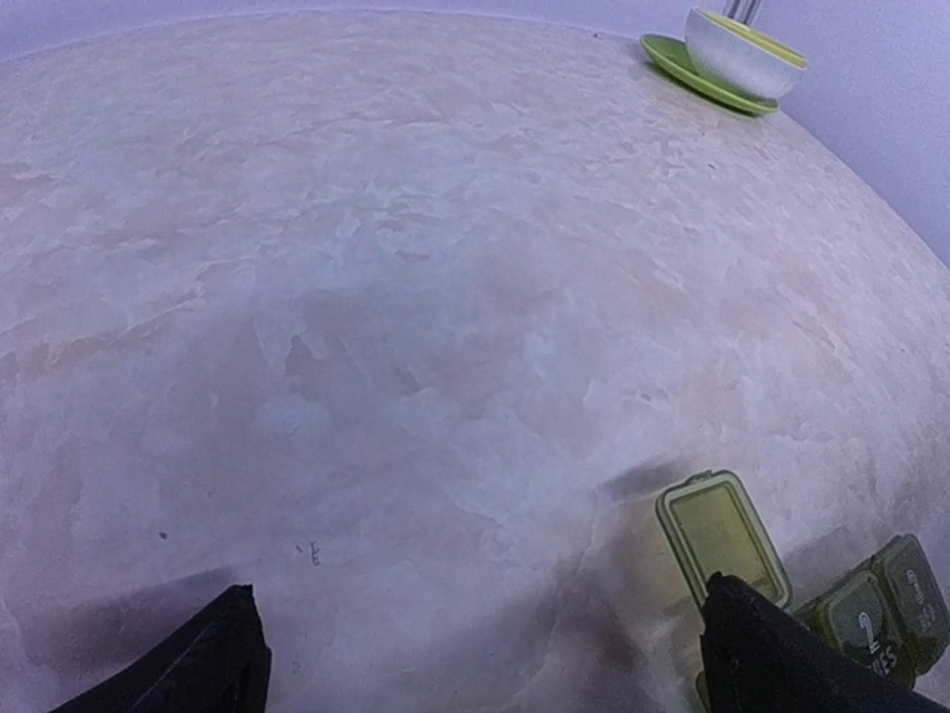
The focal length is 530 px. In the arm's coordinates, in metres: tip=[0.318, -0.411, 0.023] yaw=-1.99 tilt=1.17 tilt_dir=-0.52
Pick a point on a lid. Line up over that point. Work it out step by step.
Lid: pixel (707, 513)
Where the gripper would land: (465, 630)
Error right in the image ≈ 0.055 m
Error up in the image ≈ 0.024 m
Image right, in the arm's axes = (cos(yaw), sin(yaw)) = (cos(-1.99), sin(-1.99)) = (-0.407, -0.913)
Image up, in the arm's axes = (-sin(yaw), cos(yaw)) = (0.913, -0.407)
Move = error right × image right + error up × image up = 0.055 × (-0.407, -0.913) + 0.024 × (0.913, -0.407) = (0.000, -0.060) m
New position = tip + move = (0.318, -0.411) + (0.000, -0.060) = (0.318, -0.471) m
Distance to move = √(0.000² + (-0.060)²) = 0.060 m
Lined up to begin with (within 0.02 m)? 0.060 ≥ 0.02, so no
